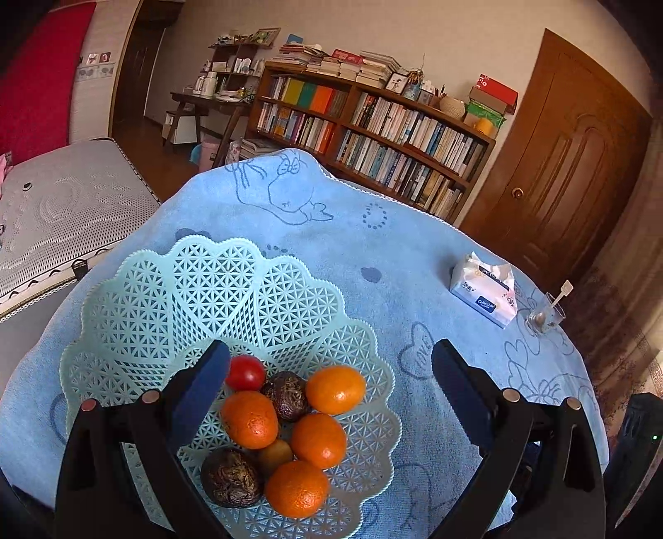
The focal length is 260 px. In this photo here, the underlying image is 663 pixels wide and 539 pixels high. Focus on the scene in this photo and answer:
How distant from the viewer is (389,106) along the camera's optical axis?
117.0cm

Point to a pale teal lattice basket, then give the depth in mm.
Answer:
(216, 290), 178 mm

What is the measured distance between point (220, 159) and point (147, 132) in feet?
7.183

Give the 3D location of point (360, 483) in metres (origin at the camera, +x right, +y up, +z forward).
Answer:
(0.021, -0.138, 0.123)

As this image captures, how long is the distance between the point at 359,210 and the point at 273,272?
0.304 m

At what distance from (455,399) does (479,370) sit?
0.015 metres

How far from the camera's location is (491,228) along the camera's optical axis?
124.3cm

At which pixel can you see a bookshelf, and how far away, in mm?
[373, 137], 1274 mm

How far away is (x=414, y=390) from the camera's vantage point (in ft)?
0.731

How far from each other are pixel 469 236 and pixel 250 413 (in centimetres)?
152.3

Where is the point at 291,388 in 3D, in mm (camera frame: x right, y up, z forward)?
(-26, -80, 161)

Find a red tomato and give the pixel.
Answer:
(245, 372)

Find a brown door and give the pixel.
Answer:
(572, 166)

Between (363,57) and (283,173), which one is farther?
(363,57)

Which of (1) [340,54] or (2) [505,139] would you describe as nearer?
(2) [505,139]

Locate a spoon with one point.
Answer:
[566,288]

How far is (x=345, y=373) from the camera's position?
16.4 cm

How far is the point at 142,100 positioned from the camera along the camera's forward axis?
3036 millimetres

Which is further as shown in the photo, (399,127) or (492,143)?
(399,127)

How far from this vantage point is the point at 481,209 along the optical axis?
1.248m

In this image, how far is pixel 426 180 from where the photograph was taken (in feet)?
4.019

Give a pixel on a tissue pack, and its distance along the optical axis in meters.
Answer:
(485,290), 0.350 meters

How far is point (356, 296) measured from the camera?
29.5 centimetres
